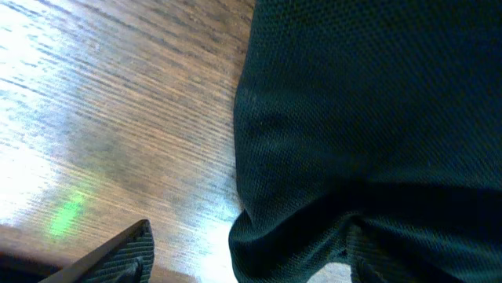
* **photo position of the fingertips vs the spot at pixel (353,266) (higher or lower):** Higher.
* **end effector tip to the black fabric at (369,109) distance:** 60 mm.
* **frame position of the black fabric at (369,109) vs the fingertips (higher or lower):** Higher.
